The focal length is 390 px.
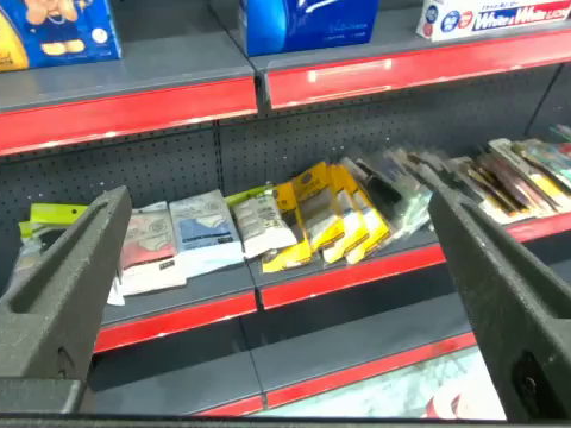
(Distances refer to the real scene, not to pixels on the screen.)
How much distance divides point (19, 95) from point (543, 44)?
25.03 inches

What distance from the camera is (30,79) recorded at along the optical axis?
411 mm

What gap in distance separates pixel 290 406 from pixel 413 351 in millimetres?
370

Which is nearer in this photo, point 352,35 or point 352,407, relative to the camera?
point 352,35

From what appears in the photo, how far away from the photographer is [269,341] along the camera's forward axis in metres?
1.100

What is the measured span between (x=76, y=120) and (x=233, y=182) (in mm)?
530

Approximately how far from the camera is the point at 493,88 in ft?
3.232

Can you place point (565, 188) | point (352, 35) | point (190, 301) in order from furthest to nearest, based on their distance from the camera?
point (565, 188) → point (190, 301) → point (352, 35)

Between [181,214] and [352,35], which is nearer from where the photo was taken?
[352,35]

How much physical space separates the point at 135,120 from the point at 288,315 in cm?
86.1

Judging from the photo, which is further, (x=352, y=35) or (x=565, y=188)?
(x=565, y=188)

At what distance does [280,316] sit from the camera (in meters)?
1.142

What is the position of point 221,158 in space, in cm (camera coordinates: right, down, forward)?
(-14.3, -12.2, 85.7)

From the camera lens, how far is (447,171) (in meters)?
0.978

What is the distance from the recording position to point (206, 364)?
1031mm

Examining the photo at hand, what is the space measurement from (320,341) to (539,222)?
60.7cm

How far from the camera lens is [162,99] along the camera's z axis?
0.404 m

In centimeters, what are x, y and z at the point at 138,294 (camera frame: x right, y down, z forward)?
(-27.1, 14.8, 69.4)

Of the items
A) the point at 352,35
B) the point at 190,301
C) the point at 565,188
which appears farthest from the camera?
the point at 565,188

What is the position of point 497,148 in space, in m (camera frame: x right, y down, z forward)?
(0.551, -0.173, 1.074)

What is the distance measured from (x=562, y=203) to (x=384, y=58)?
2.245 ft

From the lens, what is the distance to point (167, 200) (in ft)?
2.859

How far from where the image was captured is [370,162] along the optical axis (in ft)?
3.106
